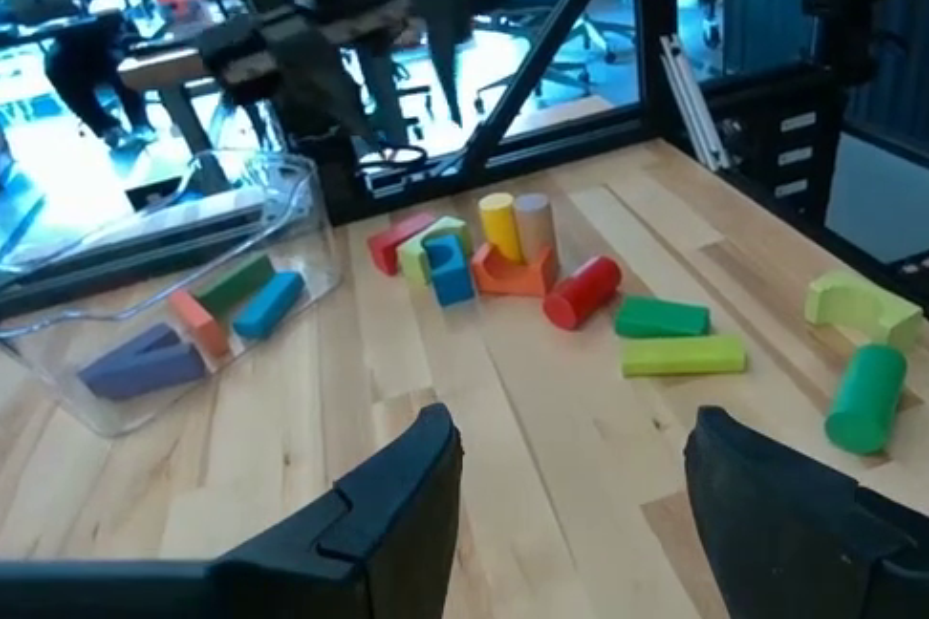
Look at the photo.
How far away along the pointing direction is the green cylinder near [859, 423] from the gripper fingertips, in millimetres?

187

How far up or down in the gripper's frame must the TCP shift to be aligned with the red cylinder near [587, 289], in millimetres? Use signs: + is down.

69

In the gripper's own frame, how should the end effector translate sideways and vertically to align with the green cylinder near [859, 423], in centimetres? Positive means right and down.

[16.7, 9.7]

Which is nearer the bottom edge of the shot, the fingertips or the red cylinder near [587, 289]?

the fingertips

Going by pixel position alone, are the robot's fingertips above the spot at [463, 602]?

yes

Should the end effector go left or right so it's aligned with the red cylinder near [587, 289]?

right

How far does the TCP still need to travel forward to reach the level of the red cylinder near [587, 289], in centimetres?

33.8

